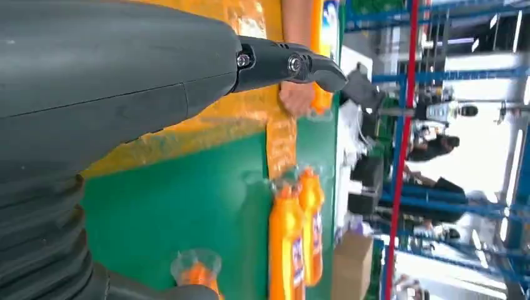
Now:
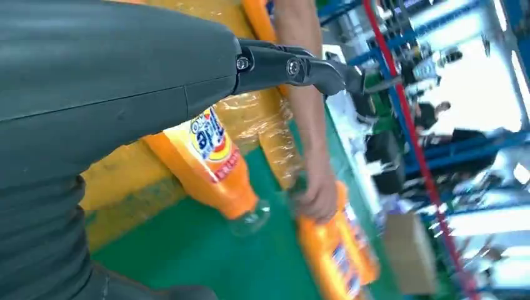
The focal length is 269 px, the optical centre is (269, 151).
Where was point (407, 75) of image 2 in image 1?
[419, 110]
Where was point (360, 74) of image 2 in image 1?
[380, 97]
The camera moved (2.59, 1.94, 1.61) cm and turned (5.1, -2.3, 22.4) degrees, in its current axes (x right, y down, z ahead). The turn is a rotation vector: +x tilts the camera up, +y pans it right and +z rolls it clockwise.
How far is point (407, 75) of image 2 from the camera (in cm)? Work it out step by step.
In image 1: (419, 110)
Lens distortion: small
Corrected for the turn = (419, 110) rotated by (-5.1, 2.3, -22.4) degrees = (408, 77)
Parallax in y = 77 - 75 = 2 px, too small to triangulate
Depth by eye ~ 358.5 cm
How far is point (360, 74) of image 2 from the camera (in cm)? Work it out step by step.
In image 1: (380, 97)
Lens distortion: small
Corrected for the turn = (380, 97) rotated by (-5.1, 2.3, -22.4) degrees = (366, 80)
Parallax in x = 366 - 360 = 6 px, too small to triangulate
Depth by eye ~ 95.9 cm
